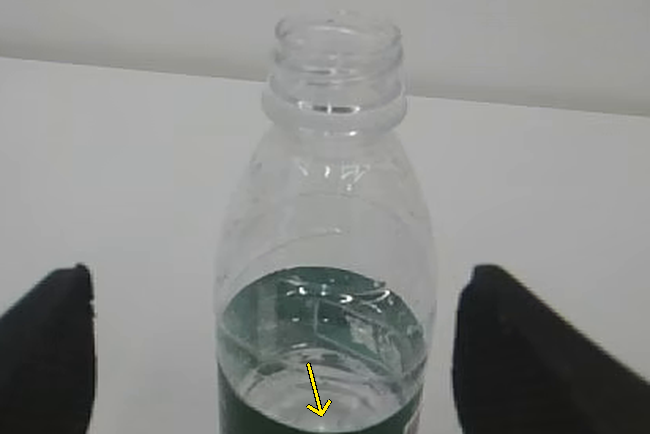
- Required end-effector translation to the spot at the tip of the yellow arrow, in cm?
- In gripper coordinates, the offset from the fingertips to the spot at the tip of the yellow arrow is 1.2 centimeters to the right, 6.3 centimeters down and 4.0 centimeters forward.
